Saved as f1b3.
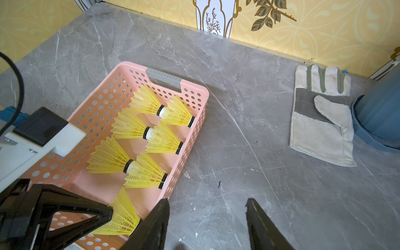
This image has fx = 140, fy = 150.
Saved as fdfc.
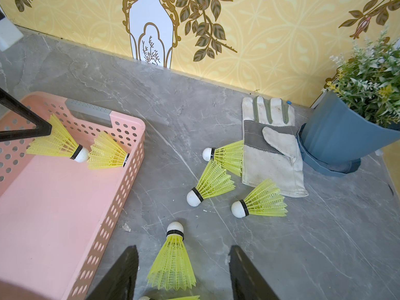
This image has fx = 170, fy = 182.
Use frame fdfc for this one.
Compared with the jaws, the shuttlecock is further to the right in the image.
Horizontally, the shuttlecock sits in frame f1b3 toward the left.
